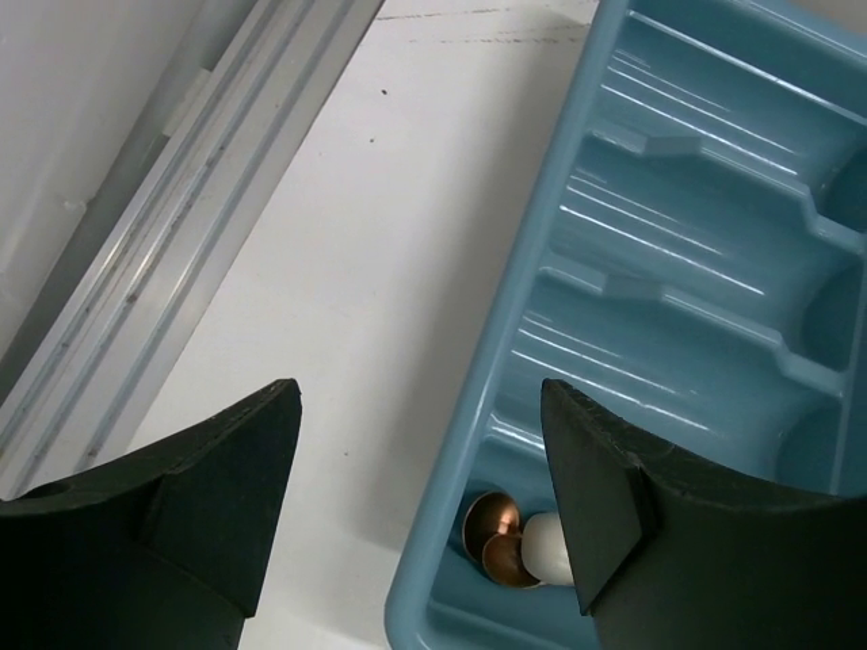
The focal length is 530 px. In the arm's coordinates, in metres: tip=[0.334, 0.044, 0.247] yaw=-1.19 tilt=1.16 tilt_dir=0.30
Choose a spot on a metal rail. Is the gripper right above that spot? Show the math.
Metal rail: pixel (163, 244)
Where the gripper would land: (373, 441)
Gap right in the image ~ -0.164 m
Gap up in the image ~ 0.148 m
Image right, in the arm's axes = (cos(yaw), sin(yaw)) = (cos(-1.19), sin(-1.19)) = (0.372, -0.928)
Image up, in the arm's axes = (-sin(yaw), cos(yaw)) = (0.928, 0.372)
Move = gap right * image right + gap up * image up = -0.164 * (0.372, -0.928) + 0.148 * (0.928, 0.372) = (0.076, 0.207) m
Goal = tip + move = (0.334, 0.044) + (0.076, 0.207) = (0.410, 0.251) m
Length of the move = sqrt(0.076**2 + 0.207**2) = 0.221 m
Lined up (within 0.02 m)? 0.221 >= 0.02, so no
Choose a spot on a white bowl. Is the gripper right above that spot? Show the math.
White bowl: pixel (543, 545)
Where the gripper would land: (373, 441)
Gap right in the image ~ 0.111 m
Gap up in the image ~ -0.068 m
Image right, in the arm's axes = (cos(yaw), sin(yaw)) = (cos(-1.19), sin(-1.19)) = (0.372, -0.928)
Image up, in the arm's axes = (-sin(yaw), cos(yaw)) = (0.928, 0.372)
Move = gap right * image right + gap up * image up = 0.111 * (0.372, -0.928) + (-0.068) * (0.928, 0.372) = (-0.022, -0.128) m
Goal = tip + move = (0.334, 0.044) + (-0.022, -0.128) = (0.312, -0.084) m
Length of the move = sqrt((-0.022)**2 + (-0.128)**2) = 0.130 m
Lined up (within 0.02 m)? 0.130 >= 0.02, so no
